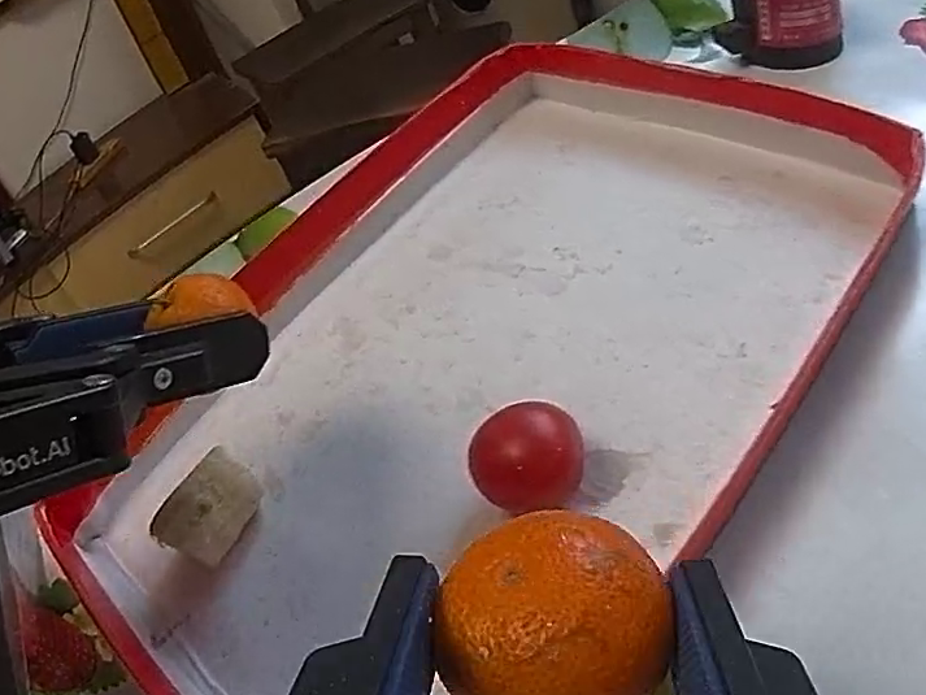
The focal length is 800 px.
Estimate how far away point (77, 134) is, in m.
1.629
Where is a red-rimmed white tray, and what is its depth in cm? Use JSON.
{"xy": [652, 250], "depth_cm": 29.3}
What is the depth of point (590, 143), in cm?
34.6
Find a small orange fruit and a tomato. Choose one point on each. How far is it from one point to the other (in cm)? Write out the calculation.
Small orange fruit: at (551, 619), depth ≈ 10.2 cm
Tomato: at (522, 450), depth ≈ 21.7 cm
Gap in the image plane ≈ 1.3 cm
Depth gap = 21.7 - 10.2 = 11.5 cm
Total distance = √(gap in the image plane² + depth gap²) = √(1.3² + 11.5²) = 11.6 cm
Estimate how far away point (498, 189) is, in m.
0.341
